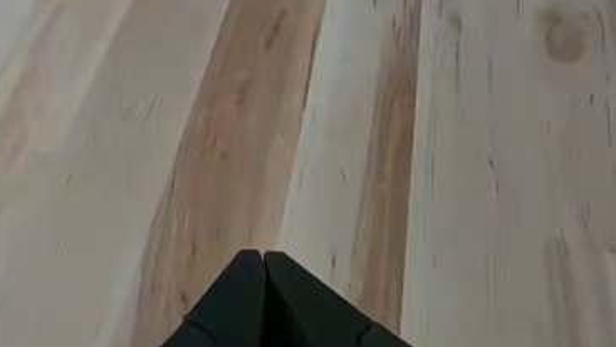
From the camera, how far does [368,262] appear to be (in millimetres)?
191

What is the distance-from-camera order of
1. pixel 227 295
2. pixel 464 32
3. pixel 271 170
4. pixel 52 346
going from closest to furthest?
pixel 227 295 < pixel 52 346 < pixel 271 170 < pixel 464 32

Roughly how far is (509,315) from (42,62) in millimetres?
201

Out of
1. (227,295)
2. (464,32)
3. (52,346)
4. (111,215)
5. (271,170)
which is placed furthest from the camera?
(464,32)

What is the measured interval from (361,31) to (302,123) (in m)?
0.062

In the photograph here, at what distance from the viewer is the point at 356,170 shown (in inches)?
8.32

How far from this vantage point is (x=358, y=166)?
8.37 inches

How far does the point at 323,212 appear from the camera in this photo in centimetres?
19.9

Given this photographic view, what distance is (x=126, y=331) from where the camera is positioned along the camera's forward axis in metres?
0.162

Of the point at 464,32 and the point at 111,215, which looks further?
the point at 464,32

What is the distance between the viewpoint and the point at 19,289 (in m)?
0.163

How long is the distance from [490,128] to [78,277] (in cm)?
17.0

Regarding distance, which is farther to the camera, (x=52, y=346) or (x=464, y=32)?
(x=464, y=32)

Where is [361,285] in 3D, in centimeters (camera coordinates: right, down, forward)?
(1.7, 3.8, 18.6)

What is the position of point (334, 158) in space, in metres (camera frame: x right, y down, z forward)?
(0.009, -0.006, 0.213)

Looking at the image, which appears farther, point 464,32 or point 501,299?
point 464,32

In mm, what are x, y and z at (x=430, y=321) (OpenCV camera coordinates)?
(39, 48, 183)

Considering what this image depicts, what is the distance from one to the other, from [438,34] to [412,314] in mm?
136

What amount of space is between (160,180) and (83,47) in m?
0.077

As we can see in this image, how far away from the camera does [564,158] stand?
23.1 centimetres

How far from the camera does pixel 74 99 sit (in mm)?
207

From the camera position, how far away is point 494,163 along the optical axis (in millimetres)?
224

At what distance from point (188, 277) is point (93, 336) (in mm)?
35
